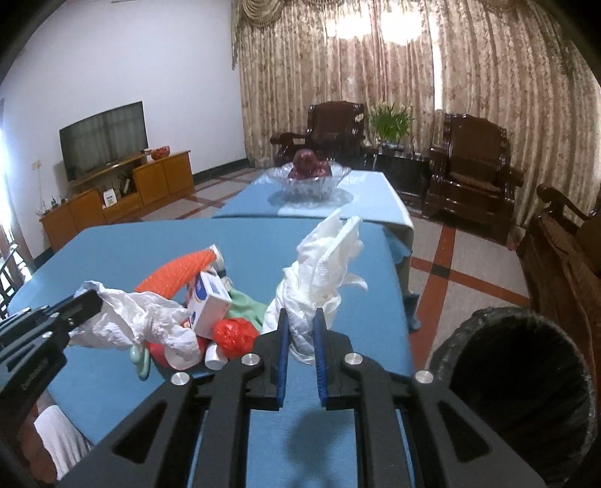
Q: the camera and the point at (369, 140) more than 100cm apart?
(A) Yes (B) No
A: A
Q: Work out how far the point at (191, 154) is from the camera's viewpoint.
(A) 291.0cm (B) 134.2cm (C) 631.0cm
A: A
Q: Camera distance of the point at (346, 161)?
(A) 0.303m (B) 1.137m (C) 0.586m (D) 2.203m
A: D
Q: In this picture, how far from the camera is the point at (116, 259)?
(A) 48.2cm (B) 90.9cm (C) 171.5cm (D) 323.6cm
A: A
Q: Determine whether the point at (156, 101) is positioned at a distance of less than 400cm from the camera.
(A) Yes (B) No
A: A
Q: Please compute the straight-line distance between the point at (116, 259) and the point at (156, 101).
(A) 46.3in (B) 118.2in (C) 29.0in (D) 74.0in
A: B
